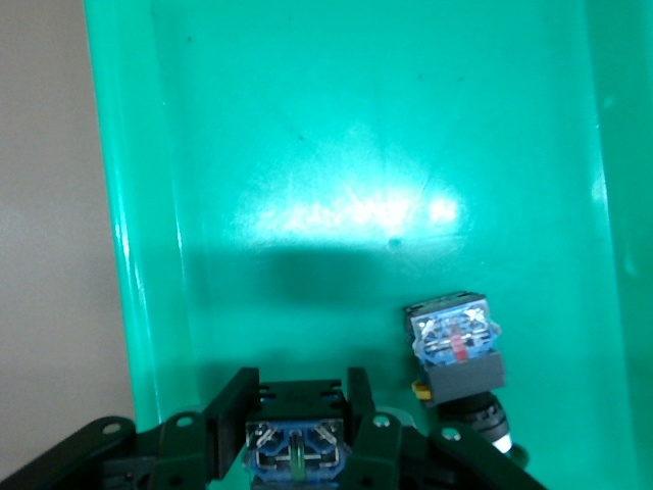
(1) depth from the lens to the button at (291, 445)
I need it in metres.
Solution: 0.131m
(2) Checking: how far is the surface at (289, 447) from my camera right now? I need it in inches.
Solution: 5.1in
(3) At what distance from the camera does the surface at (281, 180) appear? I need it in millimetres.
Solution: 197mm
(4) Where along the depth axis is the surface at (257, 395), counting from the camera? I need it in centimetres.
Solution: 15.2cm
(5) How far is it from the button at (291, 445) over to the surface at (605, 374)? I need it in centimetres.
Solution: 16.2cm
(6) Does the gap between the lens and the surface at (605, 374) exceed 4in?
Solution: yes
